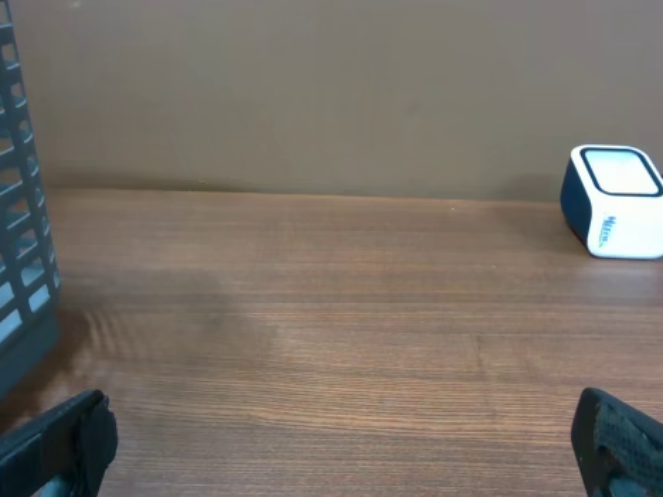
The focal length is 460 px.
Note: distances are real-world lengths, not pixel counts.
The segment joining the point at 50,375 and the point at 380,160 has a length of 0.439 meters.
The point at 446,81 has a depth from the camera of 0.555 meters.
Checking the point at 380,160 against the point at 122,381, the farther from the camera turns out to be the point at 380,160.
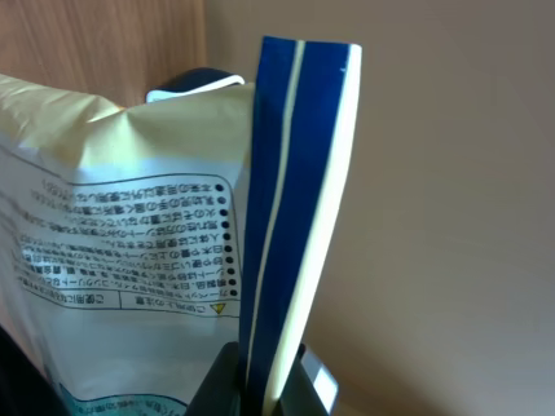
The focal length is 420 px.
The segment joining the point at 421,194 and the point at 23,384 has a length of 0.576 meters.
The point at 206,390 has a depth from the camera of 0.069 meters.
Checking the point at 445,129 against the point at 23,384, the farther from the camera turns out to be the point at 445,129.
